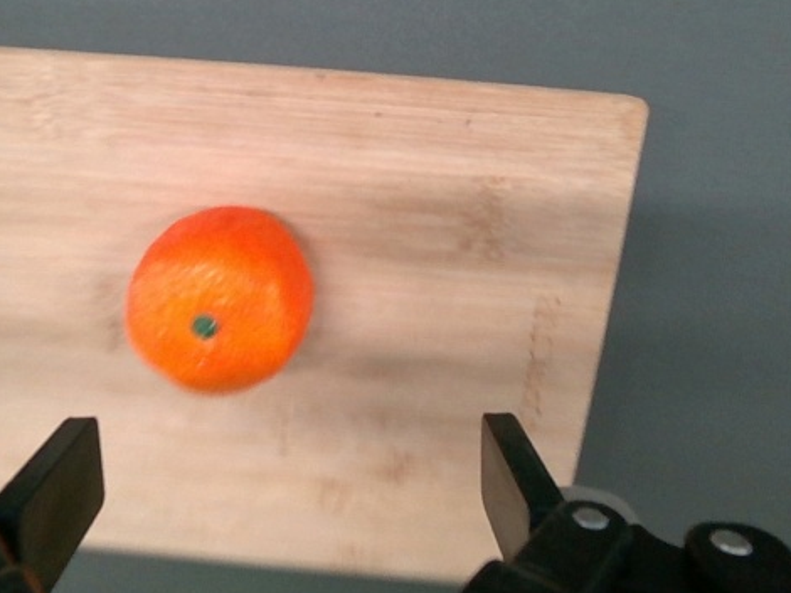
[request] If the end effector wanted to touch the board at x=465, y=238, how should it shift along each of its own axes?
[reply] right: 6.4 cm / up: 4.2 cm / forward: 10.8 cm
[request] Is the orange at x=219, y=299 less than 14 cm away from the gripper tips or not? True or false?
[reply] true
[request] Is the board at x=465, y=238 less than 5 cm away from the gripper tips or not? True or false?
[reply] false
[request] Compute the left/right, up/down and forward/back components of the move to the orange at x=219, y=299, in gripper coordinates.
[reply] left: 2.9 cm / up: 2.7 cm / forward: 6.1 cm
